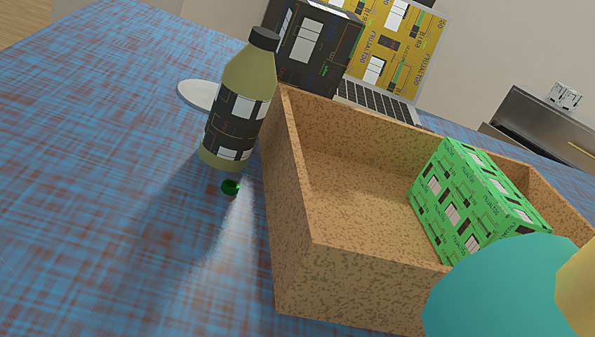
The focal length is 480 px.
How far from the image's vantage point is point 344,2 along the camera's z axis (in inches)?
36.29

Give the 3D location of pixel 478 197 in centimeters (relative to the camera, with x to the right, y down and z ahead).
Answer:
(18.8, 3.0, 49.8)

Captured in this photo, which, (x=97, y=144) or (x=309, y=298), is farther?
(x=97, y=144)

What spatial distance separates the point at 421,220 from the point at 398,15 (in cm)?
50.7

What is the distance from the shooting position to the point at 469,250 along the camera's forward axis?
48.7 cm

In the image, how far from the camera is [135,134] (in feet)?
1.685

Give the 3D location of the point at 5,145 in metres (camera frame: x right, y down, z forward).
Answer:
(-0.256, -0.020, 0.420)

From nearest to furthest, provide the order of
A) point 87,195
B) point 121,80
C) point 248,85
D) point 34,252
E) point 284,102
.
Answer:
point 34,252 → point 87,195 → point 248,85 → point 284,102 → point 121,80

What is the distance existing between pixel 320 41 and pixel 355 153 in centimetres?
15.6

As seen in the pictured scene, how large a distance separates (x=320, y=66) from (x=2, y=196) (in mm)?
420

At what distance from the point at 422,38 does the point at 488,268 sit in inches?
31.56

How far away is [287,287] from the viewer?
0.367m

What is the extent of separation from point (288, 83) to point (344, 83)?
0.271m

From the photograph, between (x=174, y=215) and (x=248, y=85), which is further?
(x=248, y=85)

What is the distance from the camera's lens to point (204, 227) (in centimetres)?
43.0

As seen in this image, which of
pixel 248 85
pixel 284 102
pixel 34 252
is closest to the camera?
pixel 34 252

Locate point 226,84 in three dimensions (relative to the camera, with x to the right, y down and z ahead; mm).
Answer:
(-71, -84, 480)

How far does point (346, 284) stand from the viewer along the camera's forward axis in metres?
0.369

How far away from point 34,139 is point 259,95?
0.214 meters

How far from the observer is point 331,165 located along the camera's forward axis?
624 millimetres

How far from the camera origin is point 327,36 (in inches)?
25.06

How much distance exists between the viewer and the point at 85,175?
42.8 centimetres

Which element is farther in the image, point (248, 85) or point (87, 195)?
point (248, 85)
